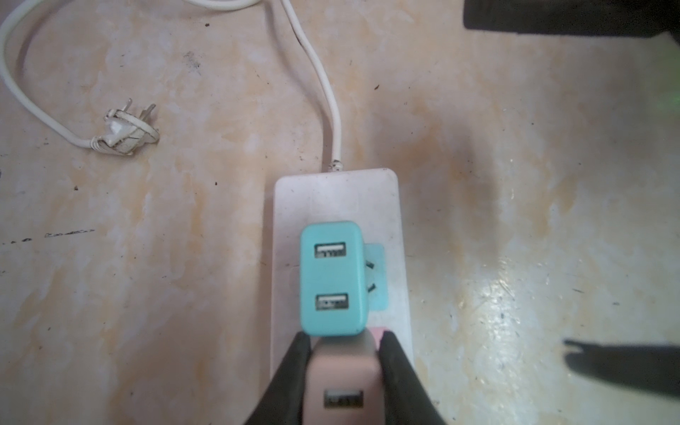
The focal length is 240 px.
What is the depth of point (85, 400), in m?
0.16
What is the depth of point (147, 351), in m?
0.17
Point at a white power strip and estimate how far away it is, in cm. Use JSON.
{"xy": [357, 197], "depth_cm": 14.4}
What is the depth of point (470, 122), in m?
0.18
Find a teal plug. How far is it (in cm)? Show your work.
Position in the image: (334, 293)
Edge pixels: (300, 279), (365, 278)
Span in the image = √((365 − 300)² + (279 − 278)²) = 65 px
Physical span ≈ 2.5 cm
Depth = focal length × physical span ÷ span in the image = 240 × 2.5 ÷ 65 = 9.2 cm
